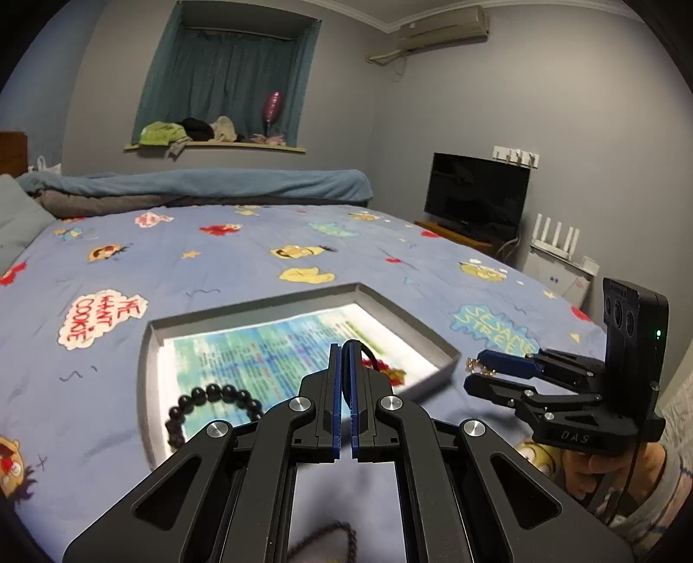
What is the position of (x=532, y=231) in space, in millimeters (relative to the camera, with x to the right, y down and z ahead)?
(1074, -318, 1259)

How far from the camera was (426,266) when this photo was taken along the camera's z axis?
1.982ft

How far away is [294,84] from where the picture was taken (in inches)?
76.61

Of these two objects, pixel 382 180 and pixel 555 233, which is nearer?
pixel 555 233

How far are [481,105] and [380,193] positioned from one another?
1.246 metres

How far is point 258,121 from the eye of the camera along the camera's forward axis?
7.643ft

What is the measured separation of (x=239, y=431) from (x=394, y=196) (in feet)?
7.730

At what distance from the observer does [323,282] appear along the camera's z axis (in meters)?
0.454

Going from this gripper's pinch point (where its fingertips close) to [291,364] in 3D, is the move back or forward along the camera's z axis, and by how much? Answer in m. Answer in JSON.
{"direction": "forward", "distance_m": 0.137}

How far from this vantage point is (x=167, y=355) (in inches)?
9.30

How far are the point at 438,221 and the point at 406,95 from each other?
1282 millimetres

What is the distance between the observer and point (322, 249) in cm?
63.2

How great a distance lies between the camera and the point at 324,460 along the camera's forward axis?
6.6cm

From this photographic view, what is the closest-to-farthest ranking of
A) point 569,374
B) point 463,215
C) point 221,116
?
point 569,374
point 463,215
point 221,116

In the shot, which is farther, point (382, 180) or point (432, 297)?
point (382, 180)

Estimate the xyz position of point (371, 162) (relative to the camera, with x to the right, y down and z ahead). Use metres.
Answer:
(0.242, -1.222, 2.428)

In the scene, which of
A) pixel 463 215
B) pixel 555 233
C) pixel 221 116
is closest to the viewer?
pixel 555 233

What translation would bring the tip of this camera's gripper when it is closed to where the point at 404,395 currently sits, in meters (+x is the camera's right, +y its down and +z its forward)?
(0.049, 0.057, 0.078)

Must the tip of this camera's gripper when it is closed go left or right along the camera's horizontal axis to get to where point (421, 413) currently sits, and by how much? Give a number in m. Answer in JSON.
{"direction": "right", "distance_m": 0.022}

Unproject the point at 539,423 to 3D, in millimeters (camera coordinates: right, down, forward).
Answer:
(115, 82, 113)

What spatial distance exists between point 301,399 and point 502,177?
1.599m

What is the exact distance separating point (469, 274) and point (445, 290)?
155mm

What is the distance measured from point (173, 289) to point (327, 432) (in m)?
0.405

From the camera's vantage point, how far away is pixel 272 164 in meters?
2.109

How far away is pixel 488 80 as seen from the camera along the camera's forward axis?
1.268 meters

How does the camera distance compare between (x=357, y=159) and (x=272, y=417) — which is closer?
(x=272, y=417)

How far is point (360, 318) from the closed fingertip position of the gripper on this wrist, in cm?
23.6
